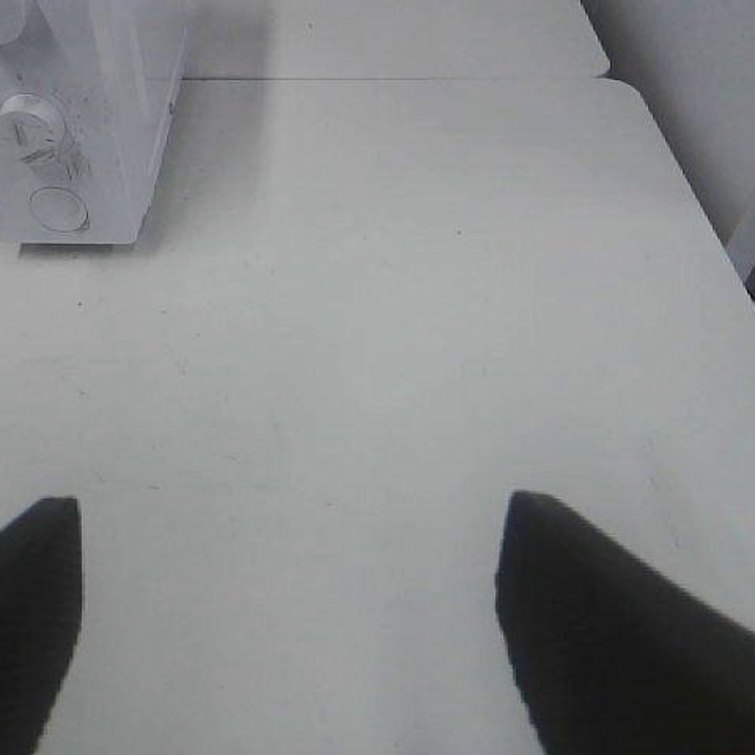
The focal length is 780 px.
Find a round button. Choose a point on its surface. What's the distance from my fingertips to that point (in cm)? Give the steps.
Where the fingertips would meet: pixel (292, 550), depth ≈ 12.0 cm
Round button: pixel (58, 208), depth ≈ 50.7 cm
Forward = object depth - fingertip depth = 50.7 - 12.0 = 38.7 cm
Right of the fingertips ≈ -14.9 cm
Down from the fingertips ≈ -12.0 cm
Straight-line distance = sqrt(forward^2 + right^2 + down^2) = sqrt(38.7^2 + (-14.9)^2 + (-12.0)^2) = 43.2 cm
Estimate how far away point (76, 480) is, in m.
0.419
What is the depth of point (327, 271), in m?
0.530
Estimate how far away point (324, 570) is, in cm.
38.1
